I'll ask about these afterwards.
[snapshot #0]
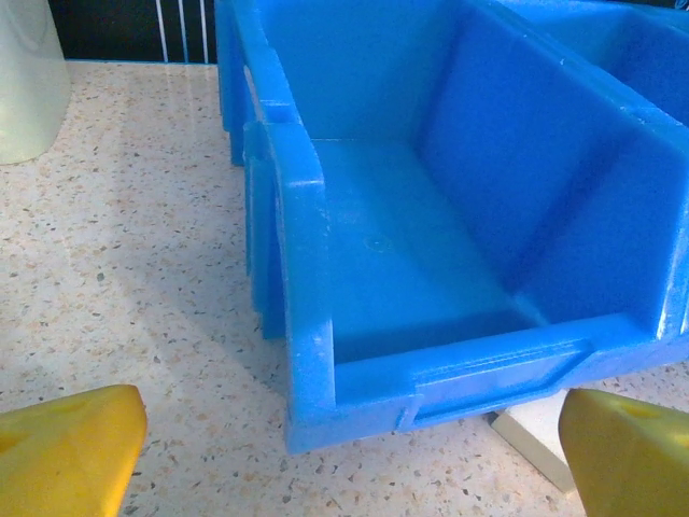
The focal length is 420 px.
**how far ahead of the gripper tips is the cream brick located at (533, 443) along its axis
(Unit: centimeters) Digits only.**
5.2

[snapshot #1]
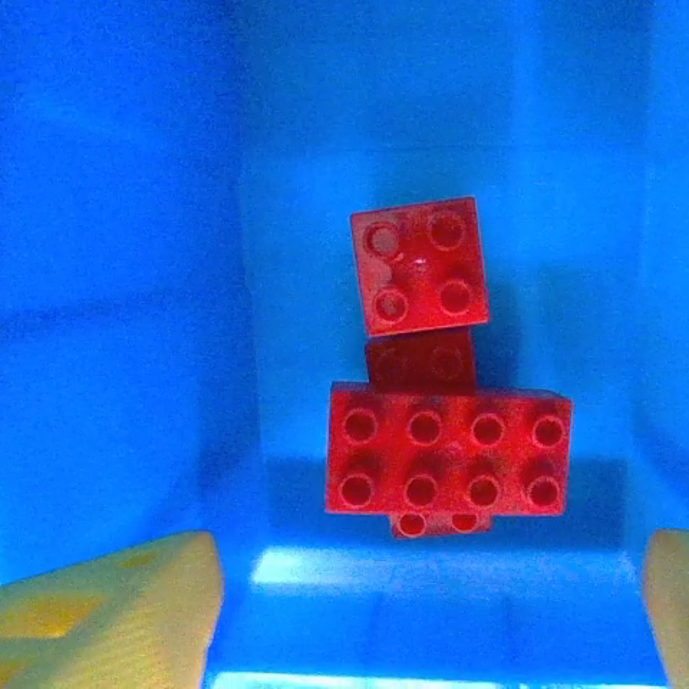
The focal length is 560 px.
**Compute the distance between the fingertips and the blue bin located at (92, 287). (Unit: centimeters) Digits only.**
8.3

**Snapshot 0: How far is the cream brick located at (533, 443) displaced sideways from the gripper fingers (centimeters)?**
right 7.6

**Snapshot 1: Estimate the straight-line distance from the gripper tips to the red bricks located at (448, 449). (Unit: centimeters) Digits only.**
5.4

